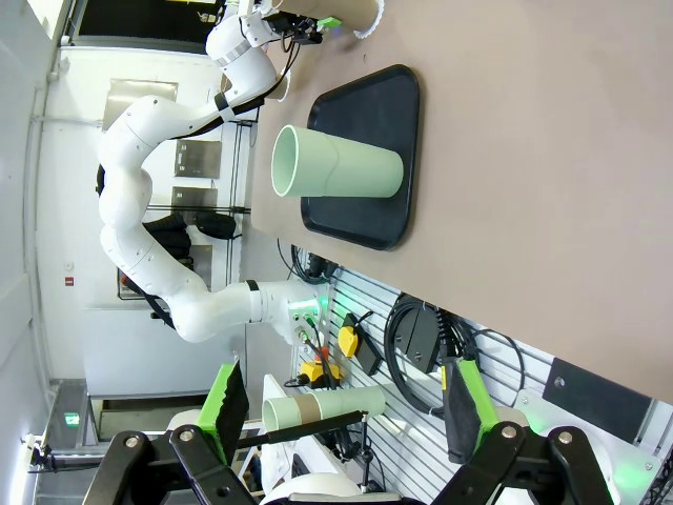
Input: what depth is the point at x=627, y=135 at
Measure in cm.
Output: 23.2
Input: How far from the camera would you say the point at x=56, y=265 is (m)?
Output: 3.403
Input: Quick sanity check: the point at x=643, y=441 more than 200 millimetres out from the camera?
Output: yes
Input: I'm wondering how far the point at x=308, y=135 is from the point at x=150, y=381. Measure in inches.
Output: 176.1
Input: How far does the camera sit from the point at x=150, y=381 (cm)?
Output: 399.5
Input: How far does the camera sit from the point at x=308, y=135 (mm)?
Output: 420
